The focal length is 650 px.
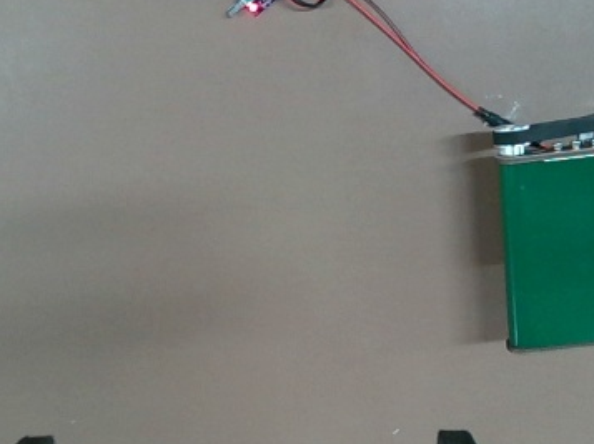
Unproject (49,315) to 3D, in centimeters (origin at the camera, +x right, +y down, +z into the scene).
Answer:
(-22.5, 8.4, 58.3)

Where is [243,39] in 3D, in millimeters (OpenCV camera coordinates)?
(-44, -151, 526)

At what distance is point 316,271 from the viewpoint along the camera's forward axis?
57.1cm

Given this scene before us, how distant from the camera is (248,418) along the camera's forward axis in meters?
0.60

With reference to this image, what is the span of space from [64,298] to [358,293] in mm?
264

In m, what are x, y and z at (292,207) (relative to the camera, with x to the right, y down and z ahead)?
(-0.004, -0.013, 0.558)

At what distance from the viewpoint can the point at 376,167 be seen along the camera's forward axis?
549 millimetres

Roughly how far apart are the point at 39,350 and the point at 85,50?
274 millimetres

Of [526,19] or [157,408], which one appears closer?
[526,19]

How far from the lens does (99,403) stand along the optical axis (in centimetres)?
60.2

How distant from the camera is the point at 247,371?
0.59 metres

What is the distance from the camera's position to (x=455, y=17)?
0.52 meters

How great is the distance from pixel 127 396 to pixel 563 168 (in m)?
0.43

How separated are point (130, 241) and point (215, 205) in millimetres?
83

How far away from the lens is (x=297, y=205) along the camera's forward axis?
1.830ft

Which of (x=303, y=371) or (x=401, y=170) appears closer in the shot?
(x=401, y=170)

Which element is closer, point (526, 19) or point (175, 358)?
point (526, 19)

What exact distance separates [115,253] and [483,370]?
1.139 ft

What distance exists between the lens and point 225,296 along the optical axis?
57.7cm

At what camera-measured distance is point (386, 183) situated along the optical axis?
552 millimetres

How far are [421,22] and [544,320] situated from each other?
0.26 meters
